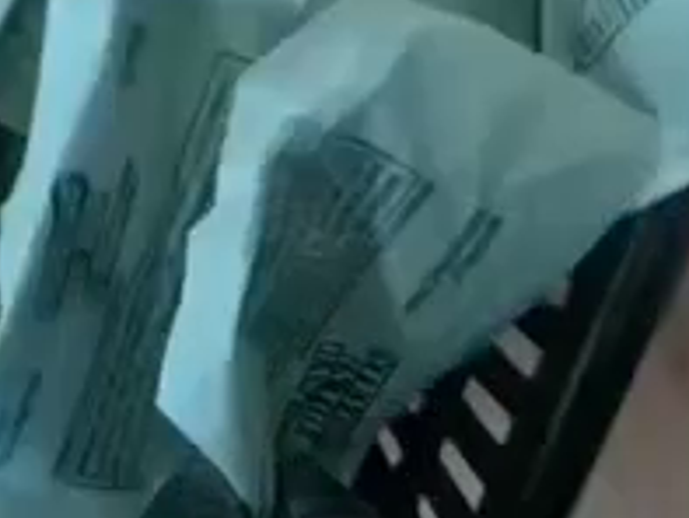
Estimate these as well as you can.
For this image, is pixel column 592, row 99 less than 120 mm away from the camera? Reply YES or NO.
YES.
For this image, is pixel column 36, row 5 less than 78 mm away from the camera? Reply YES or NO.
NO.
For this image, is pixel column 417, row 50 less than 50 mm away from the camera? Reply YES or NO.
NO.
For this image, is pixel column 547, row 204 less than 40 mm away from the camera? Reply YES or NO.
NO.
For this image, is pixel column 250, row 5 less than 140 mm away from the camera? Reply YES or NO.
YES.
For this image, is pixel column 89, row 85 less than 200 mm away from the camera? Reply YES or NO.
YES.
